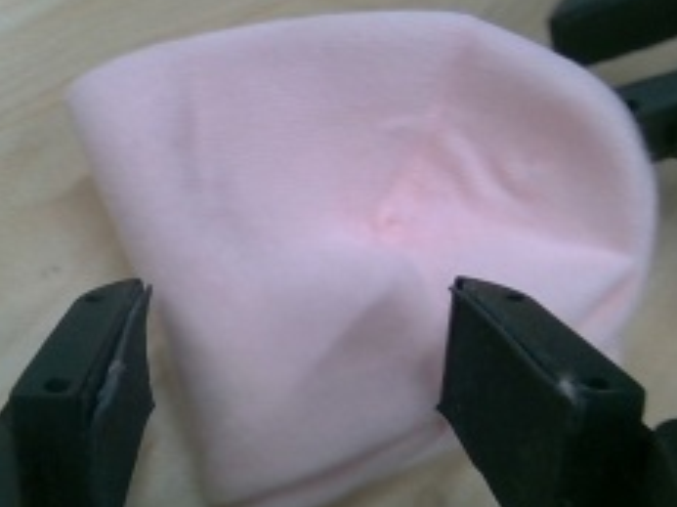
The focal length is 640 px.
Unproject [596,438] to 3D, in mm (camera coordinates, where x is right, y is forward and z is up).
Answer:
(27, 70, -19)

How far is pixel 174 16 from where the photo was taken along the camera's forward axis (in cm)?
16.3

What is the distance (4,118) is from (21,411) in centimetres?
9.3

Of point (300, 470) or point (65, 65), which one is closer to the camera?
point (300, 470)

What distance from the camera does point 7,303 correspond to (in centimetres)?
11.4

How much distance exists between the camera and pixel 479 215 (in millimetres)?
114

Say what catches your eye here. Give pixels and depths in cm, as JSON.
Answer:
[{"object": "pink cloth", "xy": [379, 212], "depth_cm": 10.9}]

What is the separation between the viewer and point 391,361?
0.10m

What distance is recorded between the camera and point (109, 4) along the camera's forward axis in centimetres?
15.9

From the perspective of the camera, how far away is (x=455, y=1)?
19.7 centimetres

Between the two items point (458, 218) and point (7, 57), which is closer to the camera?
point (458, 218)

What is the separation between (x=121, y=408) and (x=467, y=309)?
0.05 meters

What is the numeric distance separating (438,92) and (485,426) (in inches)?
2.15

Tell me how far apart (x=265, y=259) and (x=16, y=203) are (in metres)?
0.07

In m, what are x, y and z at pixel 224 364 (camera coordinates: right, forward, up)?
(-0.016, 0.087, -0.016)

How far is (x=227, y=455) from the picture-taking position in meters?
0.09

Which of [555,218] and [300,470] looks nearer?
[300,470]

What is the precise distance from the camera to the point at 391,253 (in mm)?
102
